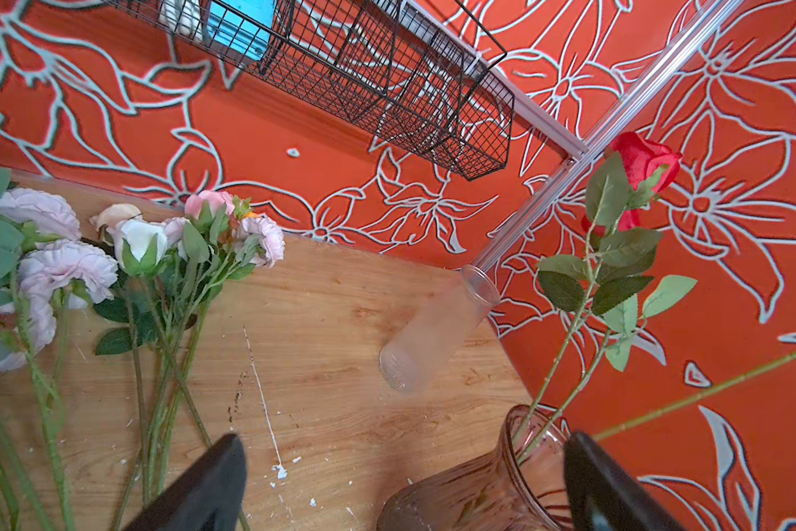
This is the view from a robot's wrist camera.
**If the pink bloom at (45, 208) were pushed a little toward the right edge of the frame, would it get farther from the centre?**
No

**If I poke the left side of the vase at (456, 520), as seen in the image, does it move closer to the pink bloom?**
No

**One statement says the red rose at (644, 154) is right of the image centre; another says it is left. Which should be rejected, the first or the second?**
The second

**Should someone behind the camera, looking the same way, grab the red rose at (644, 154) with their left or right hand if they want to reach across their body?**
Left

